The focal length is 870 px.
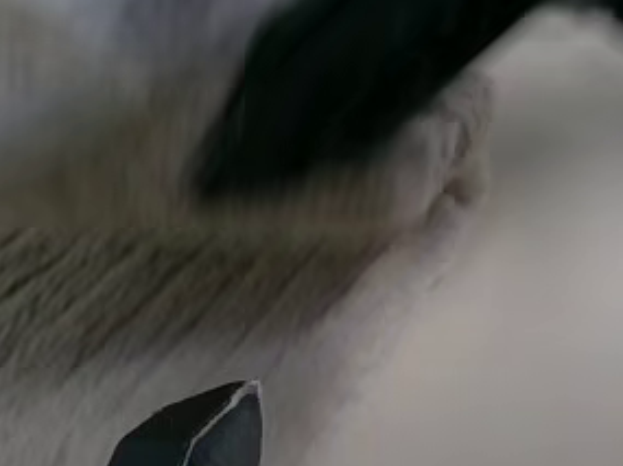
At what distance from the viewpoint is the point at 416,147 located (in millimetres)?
155

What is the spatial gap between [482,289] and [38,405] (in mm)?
89

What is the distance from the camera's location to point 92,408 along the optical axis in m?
0.149

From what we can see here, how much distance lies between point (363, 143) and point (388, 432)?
0.180ft

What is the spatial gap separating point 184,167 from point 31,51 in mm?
26

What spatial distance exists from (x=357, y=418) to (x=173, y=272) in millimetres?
48

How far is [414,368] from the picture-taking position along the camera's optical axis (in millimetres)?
162

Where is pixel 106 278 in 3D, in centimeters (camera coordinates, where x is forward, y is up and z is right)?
(17.0, -0.9, -3.9)

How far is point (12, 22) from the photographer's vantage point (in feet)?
0.409

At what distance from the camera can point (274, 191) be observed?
0.127m

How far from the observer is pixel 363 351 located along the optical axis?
0.539ft

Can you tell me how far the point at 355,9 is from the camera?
0.118 metres

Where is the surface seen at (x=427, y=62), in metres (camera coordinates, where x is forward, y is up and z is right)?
(0.120, 0.023, 0.016)

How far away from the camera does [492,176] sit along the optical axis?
0.681 ft
